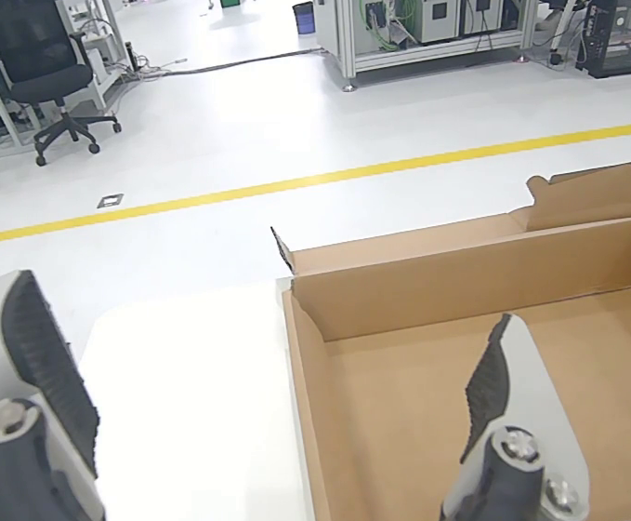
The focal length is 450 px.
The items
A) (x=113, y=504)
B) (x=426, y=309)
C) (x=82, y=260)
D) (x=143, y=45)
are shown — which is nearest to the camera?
(x=113, y=504)

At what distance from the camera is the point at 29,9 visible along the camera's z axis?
2.58m

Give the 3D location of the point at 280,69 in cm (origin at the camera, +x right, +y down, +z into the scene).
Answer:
(-27.7, -148.5, 354.3)

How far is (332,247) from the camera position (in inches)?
24.88

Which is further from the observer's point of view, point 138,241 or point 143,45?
point 143,45

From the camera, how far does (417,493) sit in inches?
11.21

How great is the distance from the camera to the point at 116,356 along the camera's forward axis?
0.42 m

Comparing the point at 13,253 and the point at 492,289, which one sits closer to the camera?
the point at 492,289

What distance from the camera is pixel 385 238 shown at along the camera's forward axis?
634mm

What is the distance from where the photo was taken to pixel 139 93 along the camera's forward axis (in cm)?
361.9

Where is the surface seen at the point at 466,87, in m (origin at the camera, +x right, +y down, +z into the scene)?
(0.886, -1.017, 2.792)

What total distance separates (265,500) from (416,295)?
21.0 centimetres

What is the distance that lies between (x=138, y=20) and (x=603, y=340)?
6.28m

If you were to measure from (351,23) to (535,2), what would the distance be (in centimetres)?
117.7

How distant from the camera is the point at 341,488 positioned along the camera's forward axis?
249 millimetres

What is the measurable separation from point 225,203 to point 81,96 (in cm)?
186.7

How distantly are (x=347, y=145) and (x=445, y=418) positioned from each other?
2170 millimetres

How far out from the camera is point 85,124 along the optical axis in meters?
2.90

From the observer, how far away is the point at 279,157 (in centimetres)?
237.1

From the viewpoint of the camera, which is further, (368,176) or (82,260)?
(368,176)

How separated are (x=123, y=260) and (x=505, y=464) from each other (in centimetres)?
190.5

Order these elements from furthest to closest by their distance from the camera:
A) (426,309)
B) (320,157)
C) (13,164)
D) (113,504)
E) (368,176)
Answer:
(13,164) → (320,157) → (368,176) → (426,309) → (113,504)

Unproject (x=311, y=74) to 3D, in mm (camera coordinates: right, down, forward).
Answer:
(-30, -1342, 3325)
